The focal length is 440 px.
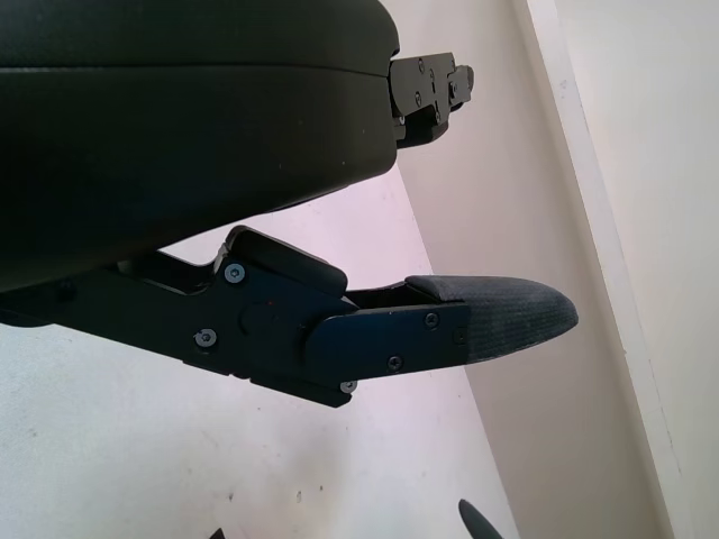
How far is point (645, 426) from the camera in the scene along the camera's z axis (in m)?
0.438

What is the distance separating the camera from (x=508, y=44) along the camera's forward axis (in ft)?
1.290

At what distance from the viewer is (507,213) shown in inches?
17.63

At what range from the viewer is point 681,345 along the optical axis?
0.501 m

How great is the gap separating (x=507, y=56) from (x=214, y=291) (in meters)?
0.408

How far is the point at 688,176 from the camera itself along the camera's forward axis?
45.2 cm

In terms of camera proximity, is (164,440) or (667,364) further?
(667,364)

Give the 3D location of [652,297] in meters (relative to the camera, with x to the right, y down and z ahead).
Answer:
(0.336, 0.036, 0.500)

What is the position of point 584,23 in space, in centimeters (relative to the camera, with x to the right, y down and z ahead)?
(23.4, -25.1, 45.1)

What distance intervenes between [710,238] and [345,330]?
1.739ft

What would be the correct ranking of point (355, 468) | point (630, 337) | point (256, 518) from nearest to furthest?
point (256, 518) → point (355, 468) → point (630, 337)

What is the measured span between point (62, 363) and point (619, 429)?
51.4 cm

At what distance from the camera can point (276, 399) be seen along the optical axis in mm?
243

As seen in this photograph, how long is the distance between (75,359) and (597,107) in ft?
1.694

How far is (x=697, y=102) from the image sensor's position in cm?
43.2

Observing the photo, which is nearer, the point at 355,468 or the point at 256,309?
the point at 256,309

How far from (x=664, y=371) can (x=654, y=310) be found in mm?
78

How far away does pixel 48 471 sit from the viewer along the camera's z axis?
14.1 cm

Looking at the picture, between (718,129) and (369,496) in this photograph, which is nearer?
(369,496)

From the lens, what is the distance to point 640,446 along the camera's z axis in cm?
45.6

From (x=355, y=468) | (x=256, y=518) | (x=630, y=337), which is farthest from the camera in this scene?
(x=630, y=337)

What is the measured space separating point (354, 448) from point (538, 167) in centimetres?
30.4

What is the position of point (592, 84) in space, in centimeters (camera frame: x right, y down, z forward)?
(24.9, -19.2, 46.4)
